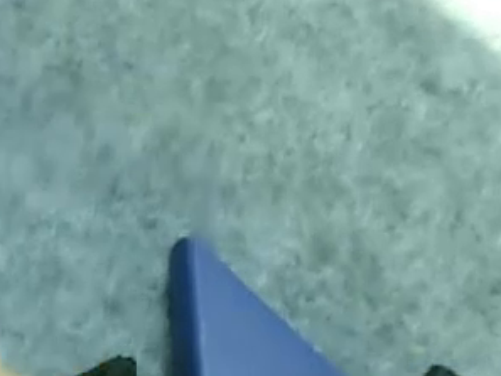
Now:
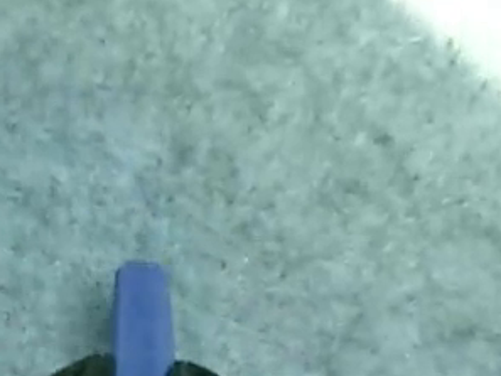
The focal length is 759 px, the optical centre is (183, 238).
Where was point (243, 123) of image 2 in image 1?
[384, 221]
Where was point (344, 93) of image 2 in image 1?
[486, 191]
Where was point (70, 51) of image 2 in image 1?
[210, 147]
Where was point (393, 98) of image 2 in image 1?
out of view
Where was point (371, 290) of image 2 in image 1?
out of view
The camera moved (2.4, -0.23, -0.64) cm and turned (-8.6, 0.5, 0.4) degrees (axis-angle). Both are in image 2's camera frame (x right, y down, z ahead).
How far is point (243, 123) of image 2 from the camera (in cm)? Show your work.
Same point in image 1: (384, 221)
Lens distortion: small
Corrected for the turn = (384, 221) rotated by (8.6, -0.5, -0.4) degrees = (379, 105)
Parallax in x = 379 - 243 = 136 px
Pixels from centre = 379 - 183 = 196 px
Depth = (focal length * move right - pixels from centre * move ahead) / parallax = (759 * 2.4 - 196 * (-0.64)) / 136 = (1821.6 - (-125.44)) / 136 = 1947.04 / 136 = 14.3 cm
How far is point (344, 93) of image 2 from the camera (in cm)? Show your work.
Same point in image 1: (486, 191)
Lens distortion: small
Corrected for the turn = (486, 191) rotated by (8.6, -0.5, -0.4) degrees = (484, 73)
Parallax in x = 484 - 344 = 140 px
Pixels from centre = 484 - 183 = 301 px
Depth = (focal length * move right - pixels from centre * move ahead) / parallax = (759 * 2.4 - 301 * (-0.64)) / 140 = (1821.6 - (-192.64)) / 140 = 2014.24 / 140 = 14.4 cm
